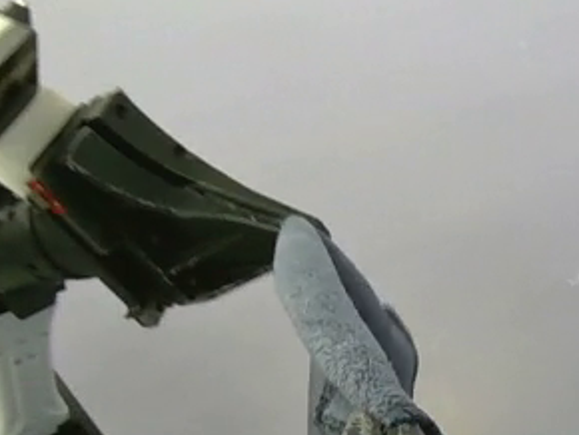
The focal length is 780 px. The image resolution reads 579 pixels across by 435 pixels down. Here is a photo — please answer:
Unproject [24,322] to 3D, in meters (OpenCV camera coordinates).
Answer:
(-0.174, 0.071, 0.540)

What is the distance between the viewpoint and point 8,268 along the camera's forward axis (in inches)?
17.93

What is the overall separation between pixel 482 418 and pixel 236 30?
559 mm

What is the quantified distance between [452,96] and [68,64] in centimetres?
40.5

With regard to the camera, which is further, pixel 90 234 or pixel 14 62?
pixel 90 234

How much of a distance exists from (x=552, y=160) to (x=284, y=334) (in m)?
0.386

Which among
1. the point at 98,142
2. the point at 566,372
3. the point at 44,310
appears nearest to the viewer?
the point at 98,142

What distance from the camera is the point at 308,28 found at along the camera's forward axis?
2.813 feet

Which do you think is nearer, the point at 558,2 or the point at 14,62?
the point at 14,62

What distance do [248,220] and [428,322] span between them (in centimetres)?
60.8

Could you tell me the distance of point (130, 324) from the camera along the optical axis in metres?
0.873

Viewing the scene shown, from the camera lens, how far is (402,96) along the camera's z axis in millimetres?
890

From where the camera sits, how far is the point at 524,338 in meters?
0.976

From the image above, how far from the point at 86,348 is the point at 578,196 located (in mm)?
608

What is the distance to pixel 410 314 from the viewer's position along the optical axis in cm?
93.8

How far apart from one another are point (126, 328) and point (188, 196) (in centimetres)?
51.9

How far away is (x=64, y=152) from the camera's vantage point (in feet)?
1.229

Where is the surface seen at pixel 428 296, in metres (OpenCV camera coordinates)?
(0.169, 0.095, 0.939)

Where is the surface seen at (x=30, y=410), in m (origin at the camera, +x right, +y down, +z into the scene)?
(-0.197, 0.148, 0.613)

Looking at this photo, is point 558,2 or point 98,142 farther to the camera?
point 558,2

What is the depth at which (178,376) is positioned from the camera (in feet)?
2.930

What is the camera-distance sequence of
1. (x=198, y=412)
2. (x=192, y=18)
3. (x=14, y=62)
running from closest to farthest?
(x=14, y=62) < (x=192, y=18) < (x=198, y=412)

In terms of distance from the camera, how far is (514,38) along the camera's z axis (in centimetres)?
90.2
